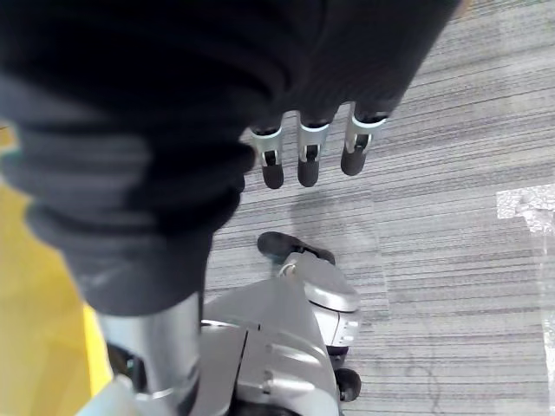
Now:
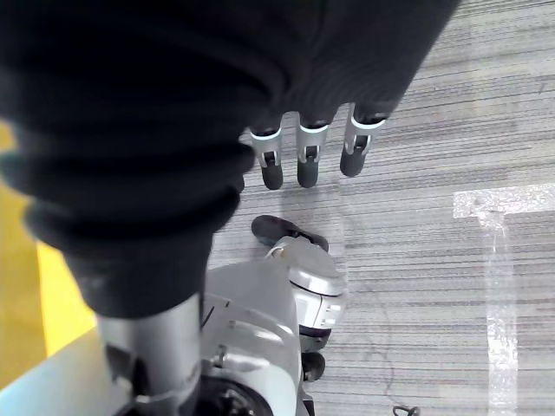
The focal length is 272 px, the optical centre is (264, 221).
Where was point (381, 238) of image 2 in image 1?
[420, 244]
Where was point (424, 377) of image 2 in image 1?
[477, 392]
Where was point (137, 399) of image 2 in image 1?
on the gripper
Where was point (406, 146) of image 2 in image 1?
[440, 148]
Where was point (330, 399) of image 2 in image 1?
out of view
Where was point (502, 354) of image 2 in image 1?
out of view
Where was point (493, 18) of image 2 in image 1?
[522, 12]
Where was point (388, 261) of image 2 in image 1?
[430, 268]
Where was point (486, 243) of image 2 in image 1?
[535, 244]
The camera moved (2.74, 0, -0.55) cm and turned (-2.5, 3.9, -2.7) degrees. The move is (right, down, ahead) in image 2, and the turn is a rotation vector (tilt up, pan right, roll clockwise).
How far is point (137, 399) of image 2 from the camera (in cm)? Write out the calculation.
Match in image 1: it moves with the camera, so can't triangulate
Depth ≈ 8.9 cm
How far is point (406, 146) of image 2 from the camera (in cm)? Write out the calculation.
Match in image 1: (440, 148)
Lens distortion: small
Without the rotation = (440, 148) rotated by (2.5, -3.9, 2.7) degrees = (420, 146)
Disparity in x = 420 - 406 = 14 px
Pixels from centre = 420 - 264 = 156 px
Depth = (focal length · move right - pixels from centre · move ahead) / disparity = (272 · 2.74 - 156 · (-0.55)) / 14 = (745.28 - (-85.8)) / 14 = 831.08 / 14 = 59.4 cm
